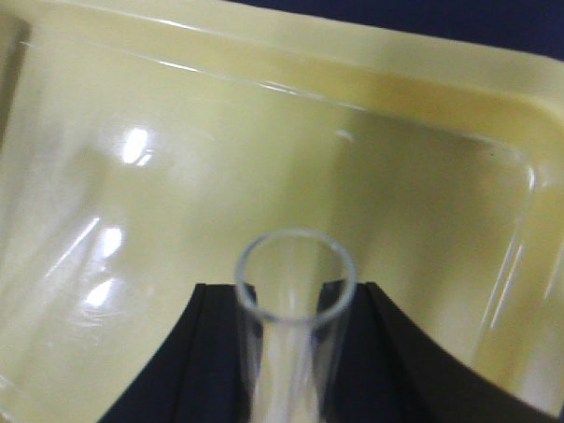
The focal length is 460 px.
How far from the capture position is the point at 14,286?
274 millimetres

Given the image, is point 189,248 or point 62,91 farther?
point 62,91

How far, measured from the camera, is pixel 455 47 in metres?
0.147

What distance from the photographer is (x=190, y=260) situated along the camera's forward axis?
22.6 centimetres

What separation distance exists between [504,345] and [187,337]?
0.116 m

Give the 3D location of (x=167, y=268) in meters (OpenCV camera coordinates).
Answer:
(-0.057, 0.028, 0.231)

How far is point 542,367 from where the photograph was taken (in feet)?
0.451

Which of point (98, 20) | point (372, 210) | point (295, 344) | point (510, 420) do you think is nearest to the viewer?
point (510, 420)

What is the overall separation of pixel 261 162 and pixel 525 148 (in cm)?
10.5

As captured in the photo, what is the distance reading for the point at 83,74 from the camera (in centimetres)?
25.2

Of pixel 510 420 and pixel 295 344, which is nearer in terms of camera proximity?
pixel 510 420

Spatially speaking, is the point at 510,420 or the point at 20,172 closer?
the point at 510,420

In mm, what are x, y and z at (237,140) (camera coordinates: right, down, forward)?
(-21, -33, 214)

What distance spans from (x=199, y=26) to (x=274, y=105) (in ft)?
0.149

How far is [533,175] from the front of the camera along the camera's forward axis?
0.164 metres

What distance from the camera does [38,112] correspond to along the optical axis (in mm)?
266

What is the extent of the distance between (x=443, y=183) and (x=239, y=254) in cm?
9.5

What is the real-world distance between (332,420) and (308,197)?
126 millimetres

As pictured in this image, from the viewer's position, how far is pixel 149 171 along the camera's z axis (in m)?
0.236

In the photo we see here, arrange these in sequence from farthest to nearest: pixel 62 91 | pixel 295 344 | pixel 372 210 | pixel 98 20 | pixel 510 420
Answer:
1. pixel 62 91
2. pixel 98 20
3. pixel 372 210
4. pixel 295 344
5. pixel 510 420

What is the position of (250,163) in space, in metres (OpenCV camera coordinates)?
(-0.014, -0.022, 0.212)

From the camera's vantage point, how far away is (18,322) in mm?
273

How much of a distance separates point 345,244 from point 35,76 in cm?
20.4
